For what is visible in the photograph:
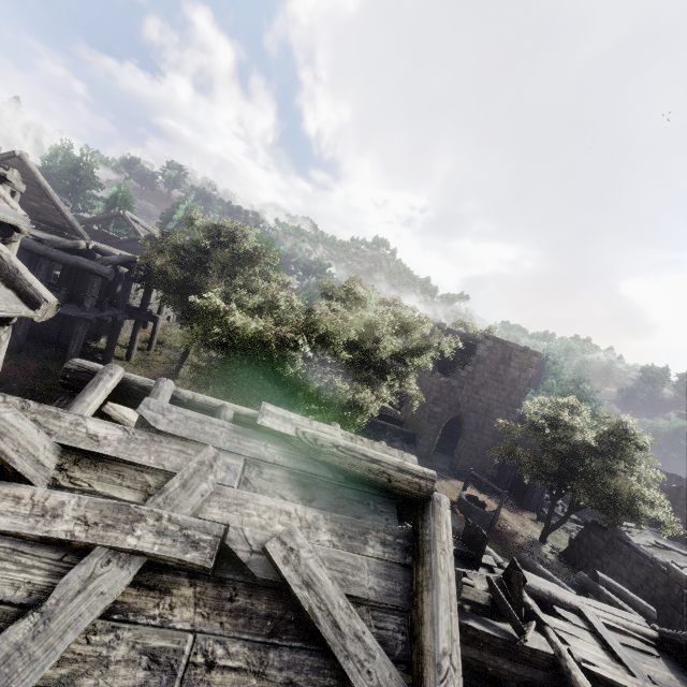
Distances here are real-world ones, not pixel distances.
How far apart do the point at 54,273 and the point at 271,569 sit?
3006cm

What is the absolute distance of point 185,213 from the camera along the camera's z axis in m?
45.6

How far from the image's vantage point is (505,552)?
50.2 ft

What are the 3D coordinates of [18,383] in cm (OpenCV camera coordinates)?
(-1306, 162, 1382)

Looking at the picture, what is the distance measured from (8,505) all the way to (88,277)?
19.4m

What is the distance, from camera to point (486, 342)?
76.0 feet

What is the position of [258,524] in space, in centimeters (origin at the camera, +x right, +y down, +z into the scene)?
(-86, 183, 347)

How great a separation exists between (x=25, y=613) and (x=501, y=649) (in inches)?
318

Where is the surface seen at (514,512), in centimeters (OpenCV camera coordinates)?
(1078, 1064, 2162)

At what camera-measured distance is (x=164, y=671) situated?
2.48 metres

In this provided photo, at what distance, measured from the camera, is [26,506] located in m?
2.80

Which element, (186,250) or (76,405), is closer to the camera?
(76,405)

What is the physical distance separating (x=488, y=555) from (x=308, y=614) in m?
9.24

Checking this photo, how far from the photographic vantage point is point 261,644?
2.81 m

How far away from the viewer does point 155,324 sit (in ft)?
74.7

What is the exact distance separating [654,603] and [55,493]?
64.1 ft

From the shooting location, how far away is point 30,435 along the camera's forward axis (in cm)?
315

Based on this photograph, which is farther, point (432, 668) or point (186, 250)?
point (186, 250)

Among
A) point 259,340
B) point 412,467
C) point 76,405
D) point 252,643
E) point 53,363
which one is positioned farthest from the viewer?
point 53,363

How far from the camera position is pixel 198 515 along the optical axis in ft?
10.9

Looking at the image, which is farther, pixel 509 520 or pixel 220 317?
pixel 509 520

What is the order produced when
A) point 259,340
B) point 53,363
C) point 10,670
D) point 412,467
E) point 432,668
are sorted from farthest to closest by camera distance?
1. point 53,363
2. point 259,340
3. point 412,467
4. point 432,668
5. point 10,670

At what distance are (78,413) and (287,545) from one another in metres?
2.53
